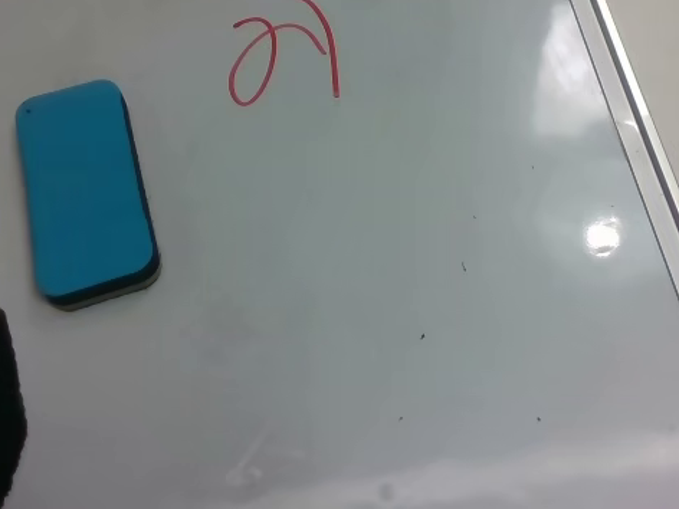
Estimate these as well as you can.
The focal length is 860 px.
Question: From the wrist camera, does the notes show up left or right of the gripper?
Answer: The answer is left.

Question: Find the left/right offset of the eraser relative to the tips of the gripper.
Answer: 0.129 m to the left to line up with the eraser.

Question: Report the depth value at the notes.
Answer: About 0.458 m from the camera.

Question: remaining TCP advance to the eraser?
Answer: Approximately 0.265 m.

